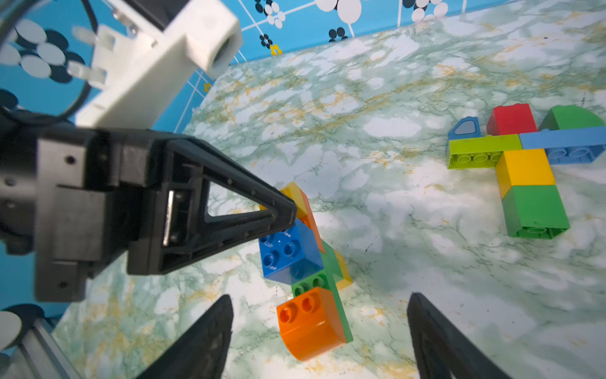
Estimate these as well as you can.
Is the green brick @ (x=533, y=207) lost if only the left half of the frame is kept?
Answer:
yes
To shift a zoomed-in viewing window from the blue brick @ (x=291, y=258) over to the green brick @ (x=533, y=207), would the window move left or right?
Answer:
right
Turn the image a quarter turn counterclockwise. Which of the blue brick @ (x=291, y=258) or the orange brick @ (x=312, y=333) would then be further left?
Answer:
the blue brick
